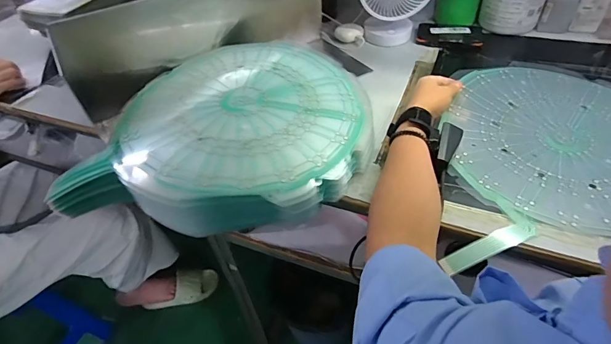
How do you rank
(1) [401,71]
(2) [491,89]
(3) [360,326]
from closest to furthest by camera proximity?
(3) [360,326], (2) [491,89], (1) [401,71]

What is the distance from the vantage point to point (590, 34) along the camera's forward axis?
0.735 meters

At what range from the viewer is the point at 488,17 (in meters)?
0.771

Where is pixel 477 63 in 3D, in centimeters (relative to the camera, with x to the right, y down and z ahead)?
(32.8, -20.7, 71.5)

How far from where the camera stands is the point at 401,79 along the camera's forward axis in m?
0.686

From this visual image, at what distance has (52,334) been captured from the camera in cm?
116.8

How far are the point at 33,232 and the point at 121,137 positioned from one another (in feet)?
1.792

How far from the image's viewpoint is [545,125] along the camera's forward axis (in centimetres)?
56.6

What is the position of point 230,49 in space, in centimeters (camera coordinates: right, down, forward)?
(-13.2, -21.4, 65.4)

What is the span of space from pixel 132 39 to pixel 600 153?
0.754 meters

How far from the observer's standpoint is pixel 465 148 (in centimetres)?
53.8

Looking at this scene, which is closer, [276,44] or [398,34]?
[276,44]

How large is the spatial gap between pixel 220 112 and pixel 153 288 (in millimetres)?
908

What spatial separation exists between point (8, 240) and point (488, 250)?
953 millimetres

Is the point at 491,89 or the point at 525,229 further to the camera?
the point at 491,89

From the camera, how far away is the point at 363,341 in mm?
271

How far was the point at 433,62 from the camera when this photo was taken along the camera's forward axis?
0.732 m

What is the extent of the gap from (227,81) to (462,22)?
1.827 ft

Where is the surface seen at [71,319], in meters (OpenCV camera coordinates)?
(-0.717, 0.449, 1.141)

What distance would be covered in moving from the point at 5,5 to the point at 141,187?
114.3 centimetres

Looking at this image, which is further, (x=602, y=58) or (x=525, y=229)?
(x=602, y=58)

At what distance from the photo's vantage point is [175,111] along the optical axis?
0.530 meters

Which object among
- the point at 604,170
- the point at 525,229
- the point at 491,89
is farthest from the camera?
the point at 491,89
